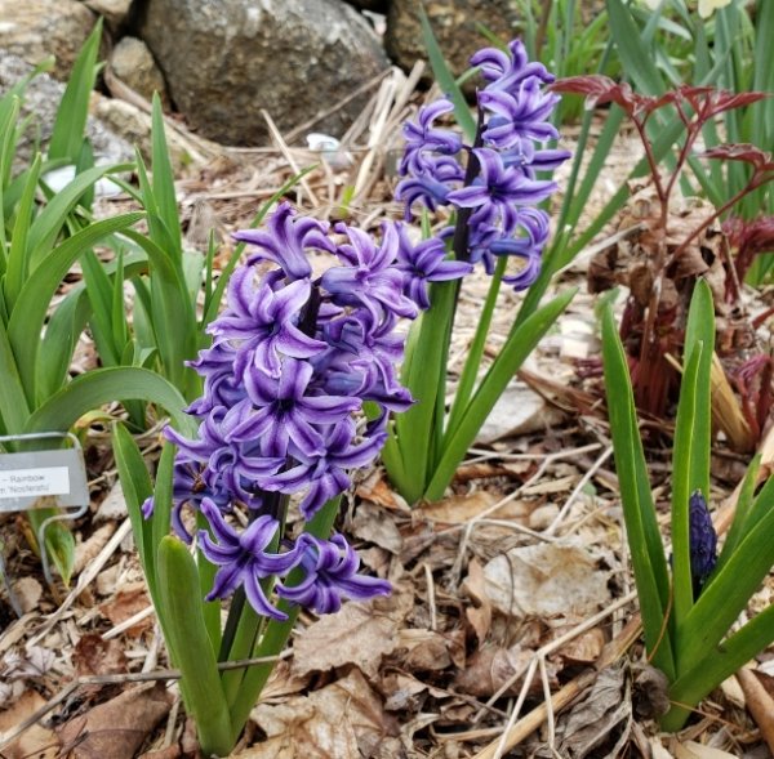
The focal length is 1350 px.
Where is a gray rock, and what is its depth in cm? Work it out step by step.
Pixel: (138, 68)
Edge pixels: (119, 41), (165, 103)
Size in pixels = sqrt((165 - 119)^2 + (103 - 41)^2) = 77 px
Actual size ≈ 8.2 cm
Distance = focal length * actual size / size in pixels = 1350 * 8.2 / 77 = 143.8 cm
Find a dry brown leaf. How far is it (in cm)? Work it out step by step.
Pixel: (546, 581)
Edge pixels: (485, 577), (606, 584)
Size in pixels = sqrt((606 - 485)^2 + (584 - 577)^2) = 121 px
Actual size ≈ 6.3 cm
Distance = focal length * actual size / size in pixels = 1350 * 6.3 / 121 = 70.3 cm
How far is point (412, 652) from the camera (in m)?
0.66
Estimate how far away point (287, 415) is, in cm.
49.4
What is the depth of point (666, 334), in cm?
80.7
